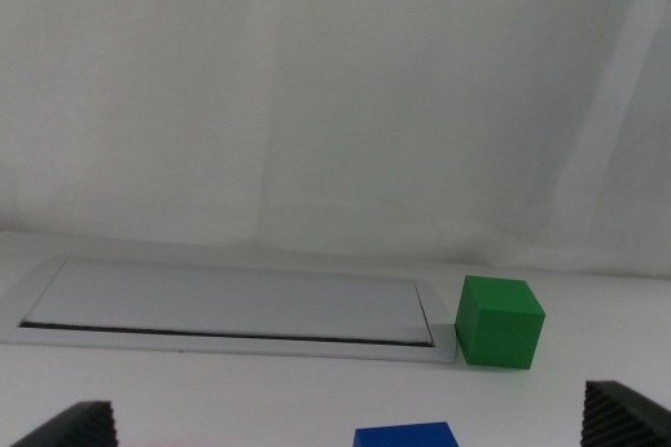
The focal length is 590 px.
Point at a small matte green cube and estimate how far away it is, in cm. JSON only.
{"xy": [500, 321], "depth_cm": 42.6}
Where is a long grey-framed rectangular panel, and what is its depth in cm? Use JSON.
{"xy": [219, 311], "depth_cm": 45.6}
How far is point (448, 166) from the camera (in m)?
0.556
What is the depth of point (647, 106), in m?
0.551
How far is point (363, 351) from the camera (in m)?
0.432
